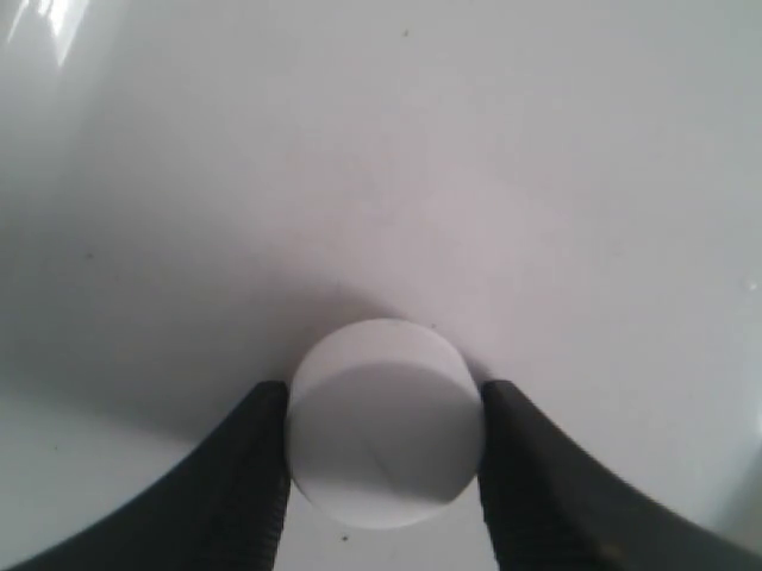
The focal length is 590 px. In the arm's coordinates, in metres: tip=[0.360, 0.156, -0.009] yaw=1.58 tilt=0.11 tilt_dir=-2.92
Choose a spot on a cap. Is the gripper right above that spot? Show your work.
Cap: pixel (382, 422)
Going straight down, the gripper lands at: (386, 428)
Error right in the picture ≈ -0.001 m
Error up in the picture ≈ 0.012 m
Picture right, in the arm's axes = (cos(yaw), sin(yaw)) = (cos(1.58), sin(1.58)) = (-0.009, 1.000)
Picture up, in the arm's axes = (-sin(yaw), cos(yaw)) = (-1.000, -0.009)
Move = error right * picture right + error up * picture up = -0.001 * (-0.009, 1.000) + 0.012 * (-1.000, -0.009) = (-0.012, -0.001) m
Goal = tip + move = (0.360, 0.156) + (-0.012, -0.001) = (0.348, 0.155) m
Length of the move = sqrt((-0.012)^2 + (-0.001)^2) = 0.012 m
Lined up (within 0.02 m)? 0.012 < 0.02, so yes
